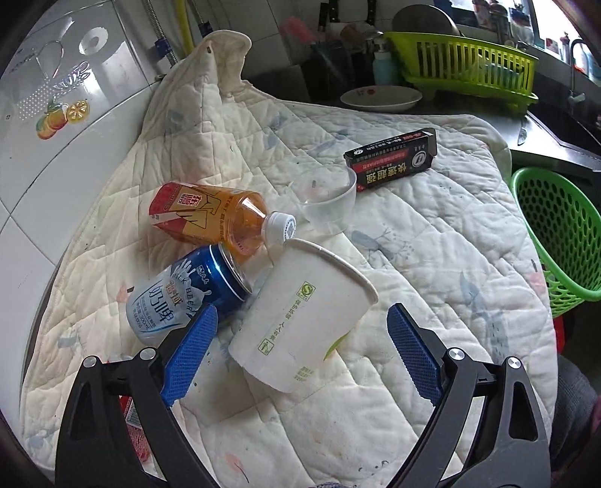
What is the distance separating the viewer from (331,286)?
127 mm

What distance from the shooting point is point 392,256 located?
0.631 feet

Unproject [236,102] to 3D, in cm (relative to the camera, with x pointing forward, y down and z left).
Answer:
(36.0, -26.0, 12.2)

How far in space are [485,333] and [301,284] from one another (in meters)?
0.145

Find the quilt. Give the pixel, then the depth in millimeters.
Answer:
[413, 263], 182 millimeters

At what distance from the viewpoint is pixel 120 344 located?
0.201 meters

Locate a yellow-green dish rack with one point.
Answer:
[470,64]

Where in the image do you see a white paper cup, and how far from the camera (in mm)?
(301, 319), 121 mm

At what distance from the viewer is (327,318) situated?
0.124m

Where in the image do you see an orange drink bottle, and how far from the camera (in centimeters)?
[210,214], 20.5 centimeters

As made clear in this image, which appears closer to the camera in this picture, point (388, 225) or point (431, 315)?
point (431, 315)

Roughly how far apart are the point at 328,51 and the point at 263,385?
0.729 metres

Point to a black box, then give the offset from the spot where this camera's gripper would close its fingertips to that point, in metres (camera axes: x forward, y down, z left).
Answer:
[391,160], offset (0.103, -0.127, -0.099)

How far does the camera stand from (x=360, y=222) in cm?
22.6

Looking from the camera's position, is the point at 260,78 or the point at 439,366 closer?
the point at 439,366

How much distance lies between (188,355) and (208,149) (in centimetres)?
28.8

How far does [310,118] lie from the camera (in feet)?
1.256

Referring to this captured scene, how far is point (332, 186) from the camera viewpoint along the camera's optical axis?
0.898ft

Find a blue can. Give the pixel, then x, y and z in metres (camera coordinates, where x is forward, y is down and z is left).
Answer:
(180, 297), at (0.156, 0.041, 0.093)

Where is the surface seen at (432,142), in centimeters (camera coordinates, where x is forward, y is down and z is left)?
(24.0, -12.7, -16.4)

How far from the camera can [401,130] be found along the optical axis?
1.055 feet

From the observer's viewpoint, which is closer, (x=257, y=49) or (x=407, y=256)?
(x=407, y=256)

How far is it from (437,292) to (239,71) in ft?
1.343
